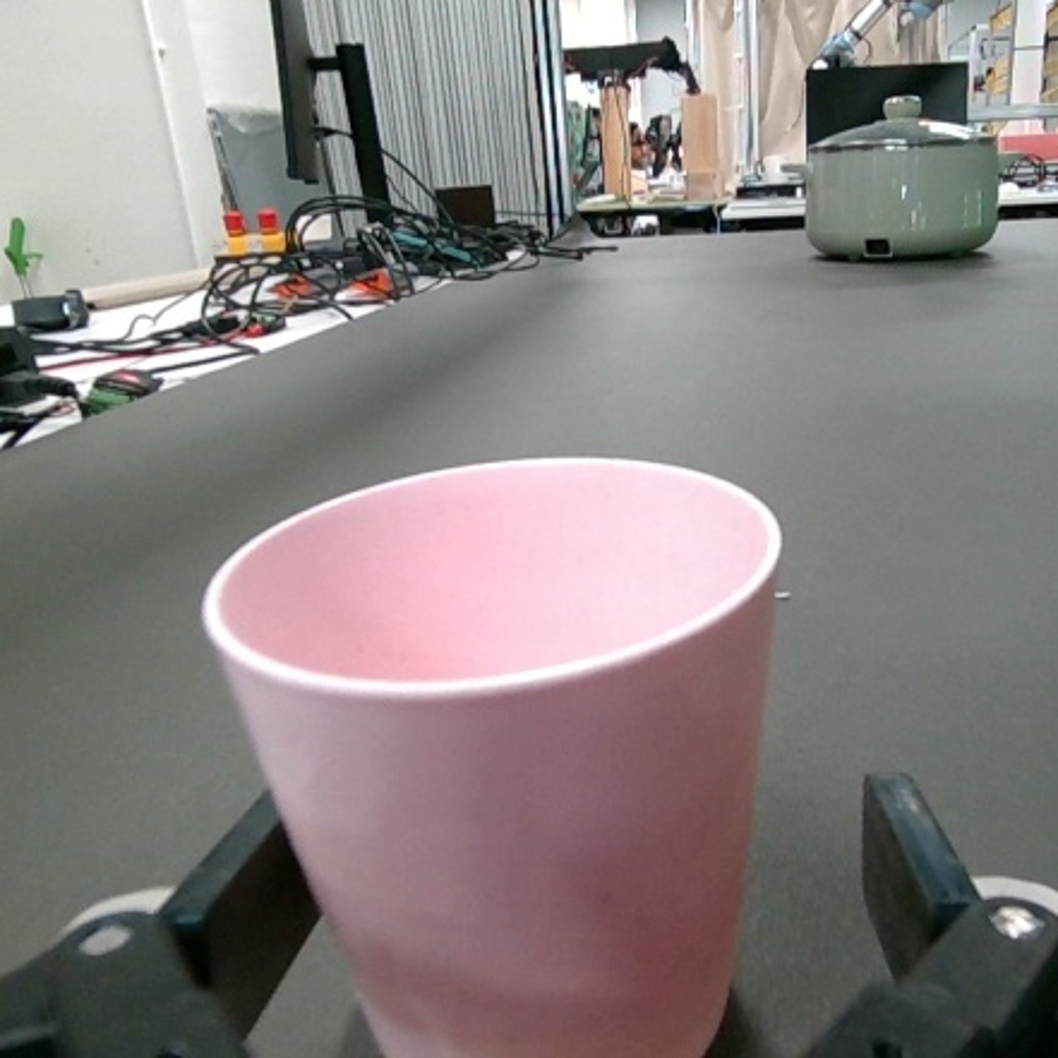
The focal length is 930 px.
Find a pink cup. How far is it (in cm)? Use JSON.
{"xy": [469, 800], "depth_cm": 9.8}
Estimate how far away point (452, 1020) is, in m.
0.12
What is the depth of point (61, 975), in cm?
10.0
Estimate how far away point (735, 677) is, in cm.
11.1
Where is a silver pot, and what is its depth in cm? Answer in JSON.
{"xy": [905, 183], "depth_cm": 111.6}
